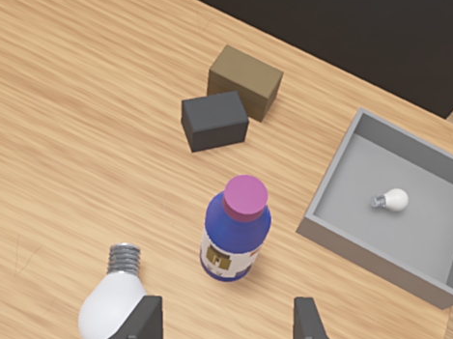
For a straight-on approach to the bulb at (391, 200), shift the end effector 14.5 cm right and 1.1 cm up.
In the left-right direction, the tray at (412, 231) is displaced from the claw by 17.1 cm right.
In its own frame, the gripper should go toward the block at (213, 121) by 3.0 cm left and 8.8 cm up.
